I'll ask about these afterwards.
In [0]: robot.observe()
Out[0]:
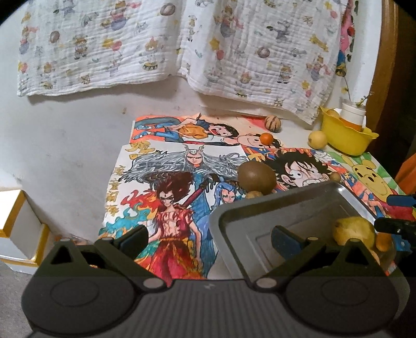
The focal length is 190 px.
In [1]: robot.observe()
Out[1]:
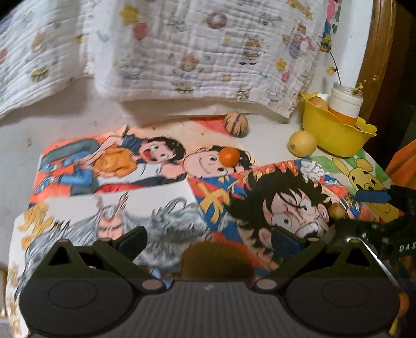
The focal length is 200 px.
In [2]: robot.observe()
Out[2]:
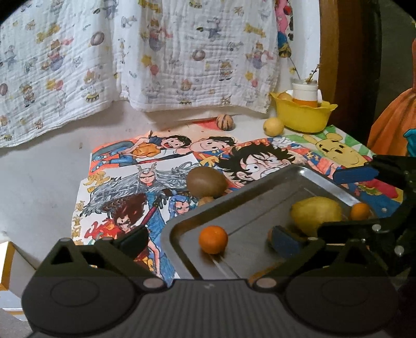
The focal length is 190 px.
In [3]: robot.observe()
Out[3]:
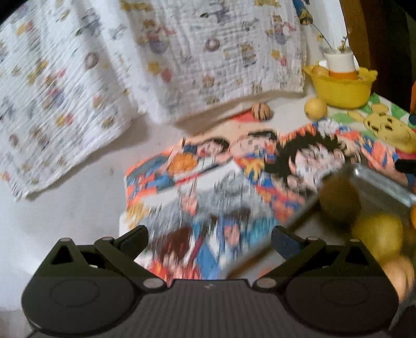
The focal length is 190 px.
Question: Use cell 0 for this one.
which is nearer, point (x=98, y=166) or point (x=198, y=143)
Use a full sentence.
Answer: Between point (x=198, y=143) and point (x=98, y=166), the nearer to the camera turns out to be point (x=198, y=143).

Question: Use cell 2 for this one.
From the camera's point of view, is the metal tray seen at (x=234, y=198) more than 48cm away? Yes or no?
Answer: No.

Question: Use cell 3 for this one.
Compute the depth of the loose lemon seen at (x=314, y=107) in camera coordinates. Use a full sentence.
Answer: In camera coordinates, the loose lemon seen at (x=314, y=107) has a depth of 38.3cm.

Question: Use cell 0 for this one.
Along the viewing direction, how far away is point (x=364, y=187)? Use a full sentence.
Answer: In camera coordinates, point (x=364, y=187) has a depth of 34.3cm.

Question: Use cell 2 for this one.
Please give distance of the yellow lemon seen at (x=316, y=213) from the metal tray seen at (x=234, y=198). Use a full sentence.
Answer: Going straight from the yellow lemon seen at (x=316, y=213) to the metal tray seen at (x=234, y=198) covers 12.1cm.

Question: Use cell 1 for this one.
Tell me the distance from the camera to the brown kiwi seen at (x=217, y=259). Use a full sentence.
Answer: Measured from the camera, the brown kiwi seen at (x=217, y=259) is 14.5cm away.

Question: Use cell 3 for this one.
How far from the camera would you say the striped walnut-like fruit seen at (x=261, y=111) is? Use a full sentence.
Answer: From where the picture was taken, the striped walnut-like fruit seen at (x=261, y=111) is about 45.6cm away.

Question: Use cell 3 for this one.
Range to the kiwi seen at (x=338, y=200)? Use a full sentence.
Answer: The kiwi seen at (x=338, y=200) sits 20.3cm from the camera.

